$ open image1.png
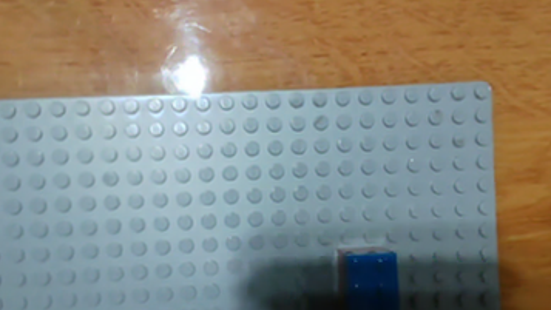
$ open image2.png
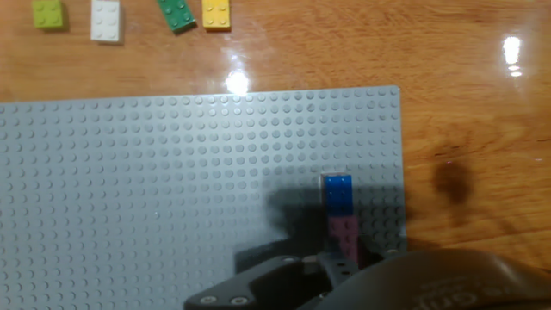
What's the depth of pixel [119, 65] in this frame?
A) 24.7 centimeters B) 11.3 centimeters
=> A) 24.7 centimeters
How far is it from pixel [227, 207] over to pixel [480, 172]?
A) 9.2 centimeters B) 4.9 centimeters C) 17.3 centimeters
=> C) 17.3 centimeters
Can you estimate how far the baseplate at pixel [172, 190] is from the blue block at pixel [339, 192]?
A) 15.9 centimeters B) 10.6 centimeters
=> B) 10.6 centimeters
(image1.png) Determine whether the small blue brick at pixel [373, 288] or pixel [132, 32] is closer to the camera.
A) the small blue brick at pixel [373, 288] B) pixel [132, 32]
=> A) the small blue brick at pixel [373, 288]
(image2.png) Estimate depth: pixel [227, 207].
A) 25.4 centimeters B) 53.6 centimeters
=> A) 25.4 centimeters
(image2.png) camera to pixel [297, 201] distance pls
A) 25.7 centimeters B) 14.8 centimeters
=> A) 25.7 centimeters
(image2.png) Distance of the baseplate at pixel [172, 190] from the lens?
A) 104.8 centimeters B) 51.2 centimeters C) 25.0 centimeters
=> C) 25.0 centimeters
